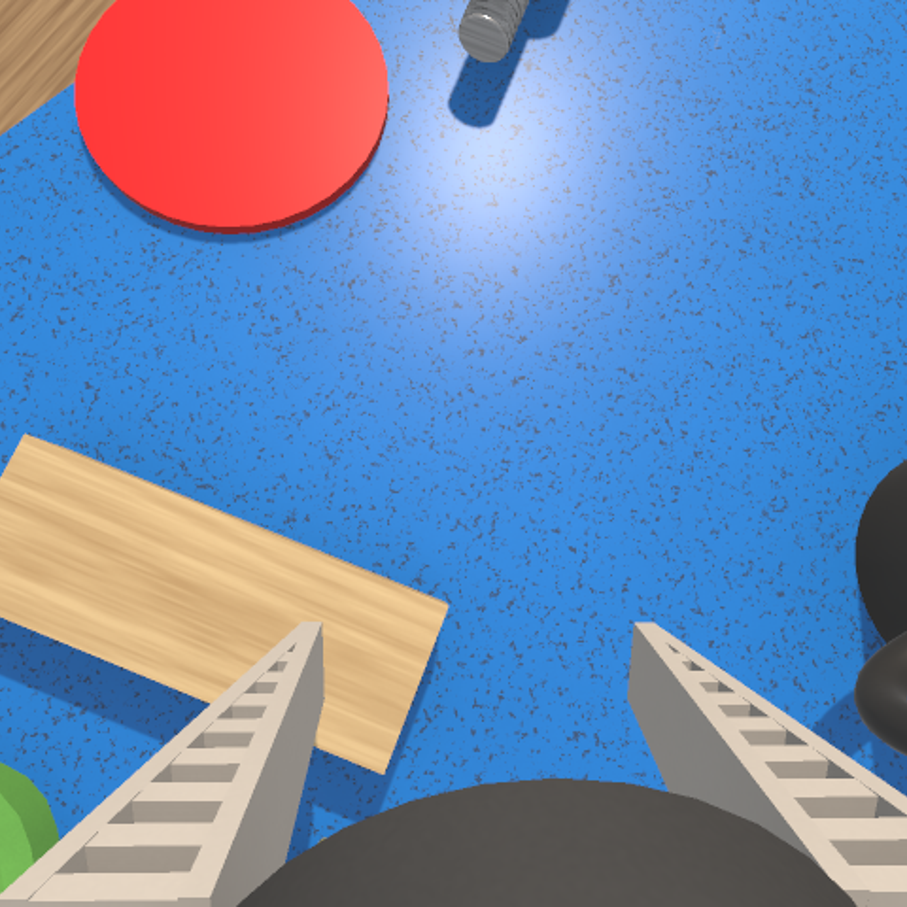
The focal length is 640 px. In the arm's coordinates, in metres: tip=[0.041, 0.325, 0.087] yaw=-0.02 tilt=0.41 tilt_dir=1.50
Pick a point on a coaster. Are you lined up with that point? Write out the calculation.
Coaster: at (233, 106)
Spot straight below the gripper: (461, 637)
Gap right in the image: about -0.068 m
Gap up in the image: about 0.153 m
Image right, in the arm's axes = (cos(yaw), sin(yaw)) = (cos(-0.02), sin(-0.02)) = (1.000, -0.020)
Image up, in the arm's axes = (-sin(yaw), cos(yaw)) = (0.020, 1.000)
Move = gap right * image right + gap up * image up = -0.068 * (1.000, -0.020) + 0.153 * (0.020, 1.000) = (-0.065, 0.154) m
Target = tip + move = (0.041, 0.325) + (-0.065, 0.154) = (-0.024, 0.479) m
Distance to move = sqrt((-0.065)^2 + 0.154^2) = 0.167 m
Lined up (within 0.02 m)? 0.167 >= 0.02, so no
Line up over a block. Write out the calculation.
Block: at (191, 592)
Spot straight below the gripper: (461, 637)
Gap right in the image: about -0.063 m
Gap up in the image: about 0.013 m
Image right, in the arm's axes = (cos(yaw), sin(yaw)) = (cos(-0.02), sin(-0.02)) = (1.000, -0.020)
Image up, in the arm's axes = (-sin(yaw), cos(yaw)) = (0.020, 1.000)
Move = gap right * image right + gap up * image up = -0.063 * (1.000, -0.020) + 0.013 * (0.020, 1.000) = (-0.063, 0.014) m
Target = tip + move = (0.041, 0.325) + (-0.063, 0.014) = (-0.022, 0.339) m
Distance to move = sqrt((-0.063)^2 + 0.014^2) = 0.065 m
Lined up before the move (within 0.02 m)? 0.065 >= 0.02, so no
